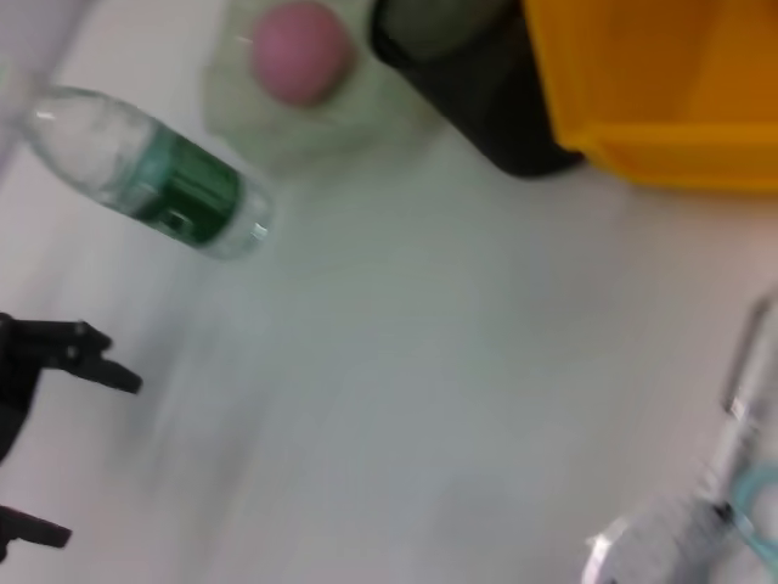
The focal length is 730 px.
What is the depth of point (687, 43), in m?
0.323
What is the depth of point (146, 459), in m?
0.477
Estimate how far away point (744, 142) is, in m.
0.242
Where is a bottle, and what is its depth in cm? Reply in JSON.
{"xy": [158, 178], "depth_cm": 41.6}
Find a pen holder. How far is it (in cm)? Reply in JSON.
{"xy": [474, 84], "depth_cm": 30.3}
